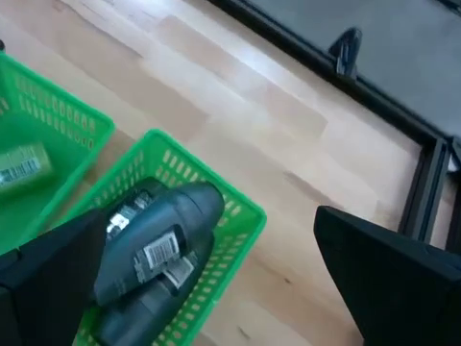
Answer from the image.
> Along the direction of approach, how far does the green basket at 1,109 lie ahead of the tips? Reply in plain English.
Looking down the gripper's axis, the fingertips are behind the green basket at 1,109 by 173 millimeters.
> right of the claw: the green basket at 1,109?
Nope.
